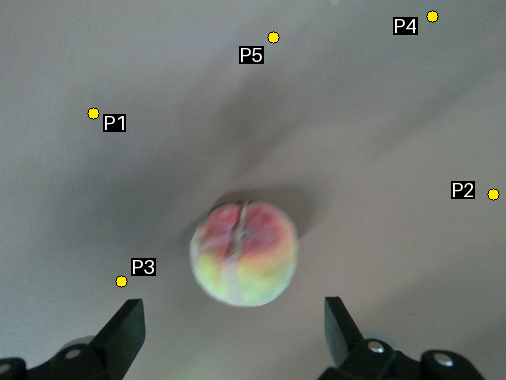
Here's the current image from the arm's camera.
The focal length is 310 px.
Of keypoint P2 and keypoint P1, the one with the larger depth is keypoint P2.
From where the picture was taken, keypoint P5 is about 7.8 in away.
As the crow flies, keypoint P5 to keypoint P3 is 9.8 in.
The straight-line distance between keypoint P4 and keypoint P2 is 6.9 in.
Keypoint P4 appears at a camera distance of 7.9 in.
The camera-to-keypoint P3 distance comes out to 11.3 in.
